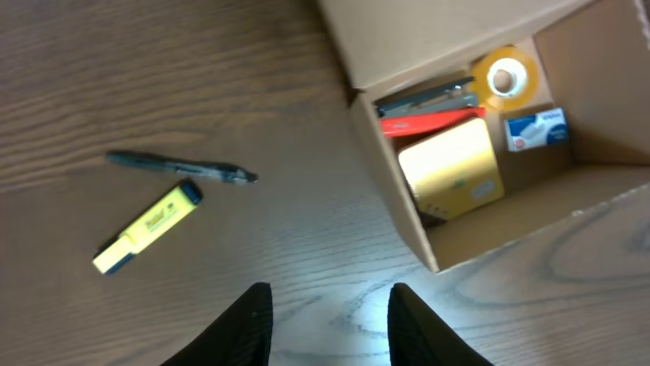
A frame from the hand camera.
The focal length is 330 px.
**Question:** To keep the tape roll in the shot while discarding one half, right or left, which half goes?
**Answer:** left

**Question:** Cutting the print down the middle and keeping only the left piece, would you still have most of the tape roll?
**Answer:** no

